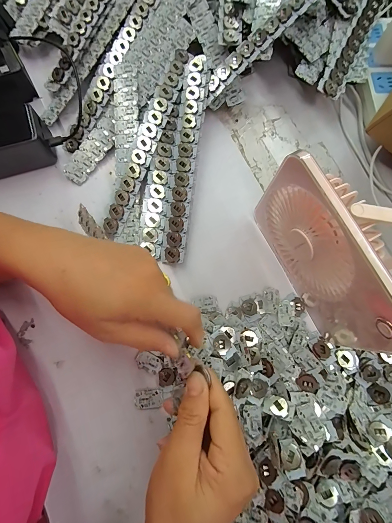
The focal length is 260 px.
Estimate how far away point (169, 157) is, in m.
0.317
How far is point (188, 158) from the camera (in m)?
0.308
